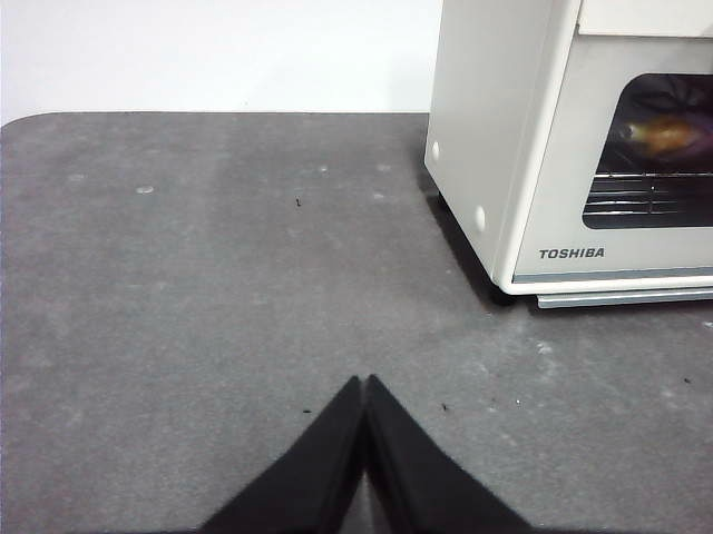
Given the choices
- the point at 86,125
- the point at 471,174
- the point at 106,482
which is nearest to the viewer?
the point at 106,482

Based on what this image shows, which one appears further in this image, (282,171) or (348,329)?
(282,171)

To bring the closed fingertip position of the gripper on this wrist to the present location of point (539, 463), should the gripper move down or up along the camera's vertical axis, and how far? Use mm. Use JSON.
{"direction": "down", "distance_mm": 65}

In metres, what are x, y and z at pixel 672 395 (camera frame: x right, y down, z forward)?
(0.173, 0.072, 0.287)

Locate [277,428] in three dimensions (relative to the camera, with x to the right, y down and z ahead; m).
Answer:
(-0.044, 0.082, 0.257)

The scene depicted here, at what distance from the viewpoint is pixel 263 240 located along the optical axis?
1.360 feet

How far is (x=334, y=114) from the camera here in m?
0.718

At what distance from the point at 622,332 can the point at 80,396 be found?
32.6 cm

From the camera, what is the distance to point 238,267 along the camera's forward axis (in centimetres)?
38.1

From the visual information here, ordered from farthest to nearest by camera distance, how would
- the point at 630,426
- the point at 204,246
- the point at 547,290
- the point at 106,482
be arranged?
the point at 204,246 > the point at 547,290 > the point at 630,426 > the point at 106,482

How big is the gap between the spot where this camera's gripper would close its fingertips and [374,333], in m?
0.200

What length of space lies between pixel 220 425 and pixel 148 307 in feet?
0.385

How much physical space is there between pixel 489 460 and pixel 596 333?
133mm

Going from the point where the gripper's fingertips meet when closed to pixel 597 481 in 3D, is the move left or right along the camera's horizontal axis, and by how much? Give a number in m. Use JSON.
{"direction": "right", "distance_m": 0.108}

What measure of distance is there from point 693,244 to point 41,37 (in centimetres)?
72.0

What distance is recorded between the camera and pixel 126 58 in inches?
25.33

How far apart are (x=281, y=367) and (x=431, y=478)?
22.8 centimetres

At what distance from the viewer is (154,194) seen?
1.573ft

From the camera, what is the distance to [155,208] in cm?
45.5

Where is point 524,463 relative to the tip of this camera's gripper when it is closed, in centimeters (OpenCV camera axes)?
(7.6, 6.5, 12.3)

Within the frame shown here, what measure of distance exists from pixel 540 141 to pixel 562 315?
13.6 cm

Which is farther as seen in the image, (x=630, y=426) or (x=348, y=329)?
(x=348, y=329)

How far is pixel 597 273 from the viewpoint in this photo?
320mm

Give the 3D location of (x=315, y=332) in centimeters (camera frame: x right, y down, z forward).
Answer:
(-3.1, 4.1, 32.2)

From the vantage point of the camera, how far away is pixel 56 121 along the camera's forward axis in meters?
0.645

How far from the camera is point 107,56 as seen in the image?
63.9 cm
